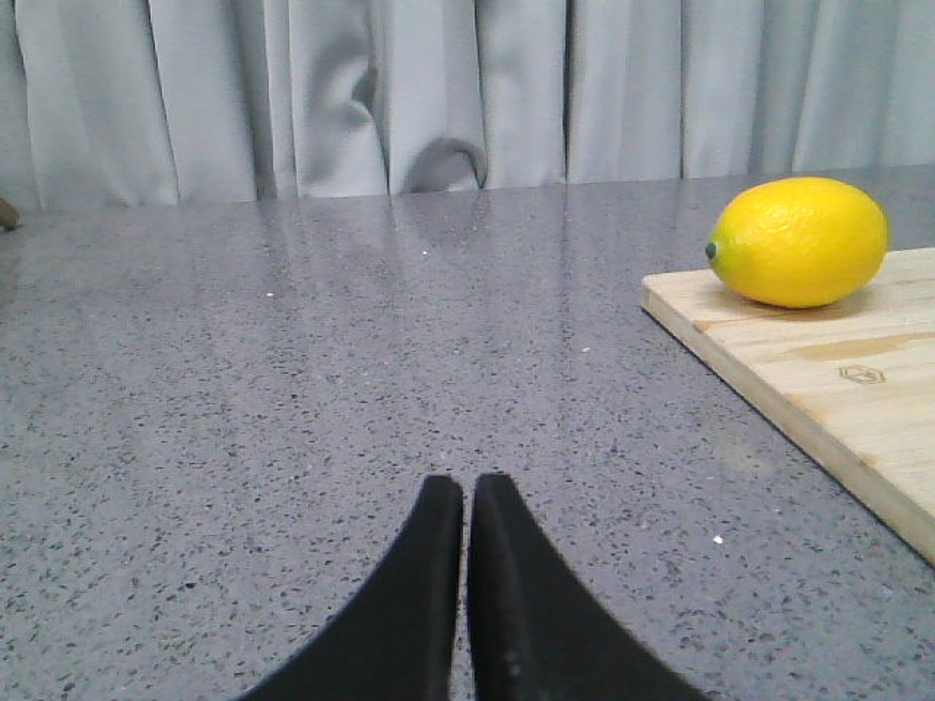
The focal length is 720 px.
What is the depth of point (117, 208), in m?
0.700
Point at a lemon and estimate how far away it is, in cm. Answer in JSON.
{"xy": [796, 241], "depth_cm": 33.6}
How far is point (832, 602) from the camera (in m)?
0.214
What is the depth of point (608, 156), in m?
0.731
